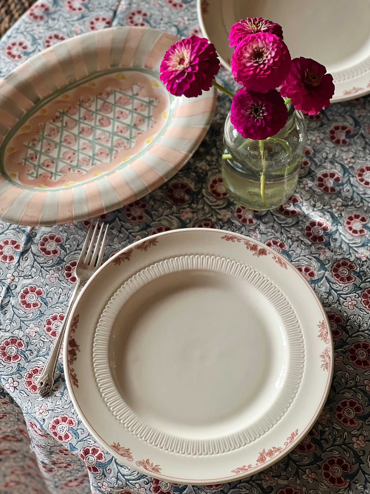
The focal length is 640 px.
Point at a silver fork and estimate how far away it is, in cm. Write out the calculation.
Pixel: (81, 277)
Opposite edges: (40, 394), (102, 225)
Size in the image = sqrt((102 - 40)^2 + (394 - 225)^2) = 180 px
Actual size ≈ 18.6 cm
Distance = focal length * actual size / size in the image = 640 * 18.6 / 180 = 66.1 cm
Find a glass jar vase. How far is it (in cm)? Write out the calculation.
Pixel: (264, 163)
Opposite edges: (231, 199), (303, 118)
Size in the image = sqrt((303 - 231)^2 + (199 - 118)^2) = 108 px
Actual size ≈ 10.9 cm
Distance = focal length * actual size / size in the image = 640 * 10.9 / 108 = 64.6 cm
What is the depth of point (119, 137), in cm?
73.3
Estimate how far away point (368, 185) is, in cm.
70.8
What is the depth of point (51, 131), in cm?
74.0
